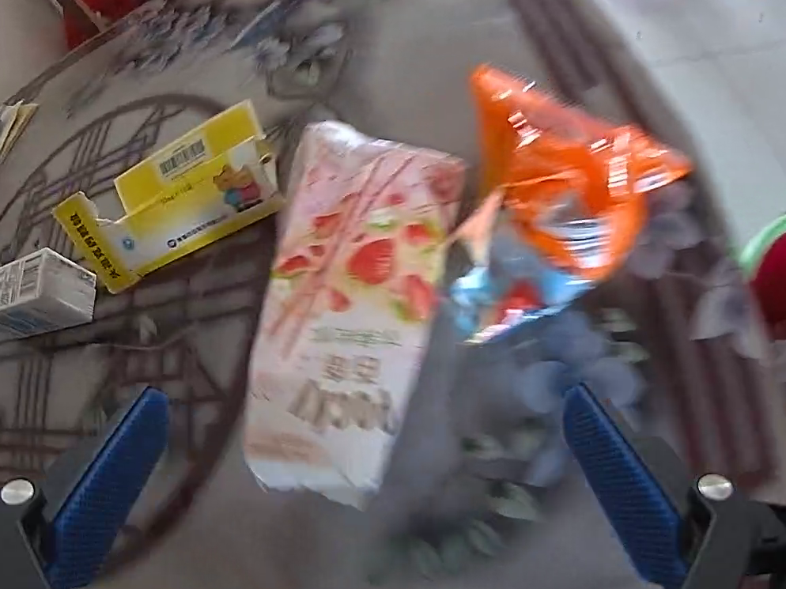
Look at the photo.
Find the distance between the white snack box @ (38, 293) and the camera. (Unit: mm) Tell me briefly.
261 mm from the camera.
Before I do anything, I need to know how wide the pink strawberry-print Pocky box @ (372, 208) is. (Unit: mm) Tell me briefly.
Probably around 68 mm.
